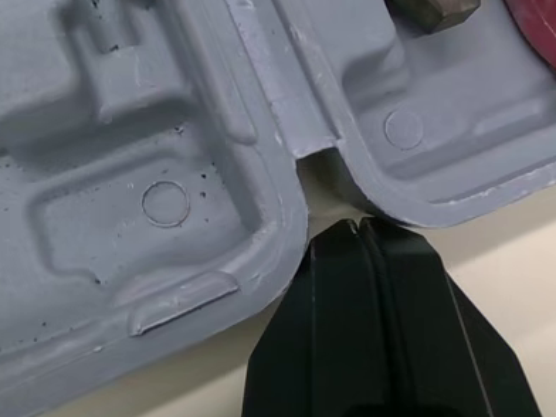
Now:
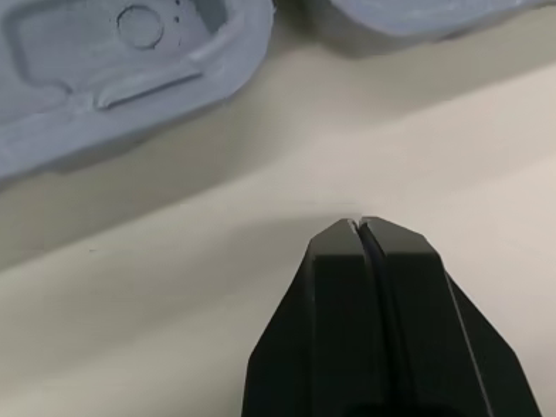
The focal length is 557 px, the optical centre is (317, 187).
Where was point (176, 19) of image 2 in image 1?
[203, 194]
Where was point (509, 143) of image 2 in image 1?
[538, 296]
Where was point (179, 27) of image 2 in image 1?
[206, 202]
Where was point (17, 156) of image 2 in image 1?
[49, 394]
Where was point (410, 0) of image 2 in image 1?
[444, 187]
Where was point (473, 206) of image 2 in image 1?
hidden
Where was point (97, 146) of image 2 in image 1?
[130, 371]
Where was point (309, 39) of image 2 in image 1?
[336, 201]
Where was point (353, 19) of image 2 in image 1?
[388, 212]
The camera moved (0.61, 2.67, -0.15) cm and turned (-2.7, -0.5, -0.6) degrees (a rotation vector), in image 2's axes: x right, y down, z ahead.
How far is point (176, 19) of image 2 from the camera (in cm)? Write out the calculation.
Match in image 1: (203, 194)
Lens distortion: small
With the camera's turn undone = (203, 194) rotated by (2.7, 0.5, 0.6) degrees = (208, 167)
Shift in y = 167 − 19 = 148 px
Pixels from centre = 167 − 187 = -20 px
Depth = (focal length × move down − pixels from centre × move ahead) ÷ shift = (557 × 2.67 − (-20) × (-0.15)) ÷ 148 = (1487.19 − 3) ÷ 148 = 1484.19 ÷ 148 = 10.0 cm
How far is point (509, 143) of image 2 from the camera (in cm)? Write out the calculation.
Match in image 1: (538, 296)
Lens distortion: small
With the camera's turn undone = (538, 296) rotated by (2.7, 0.5, 0.6) degrees = (541, 272)
Shift in y = 272 − 143 = 129 px
Pixels from centre = 272 − 187 = 85 px
Depth = (focal length × move down − pixels from centre × move ahead) ÷ shift = (557 × 2.67 − 85 × (-0.15)) ÷ 129 = (1487.19 − (-12.75)) ÷ 129 = 1499.94 ÷ 129 = 11.6 cm
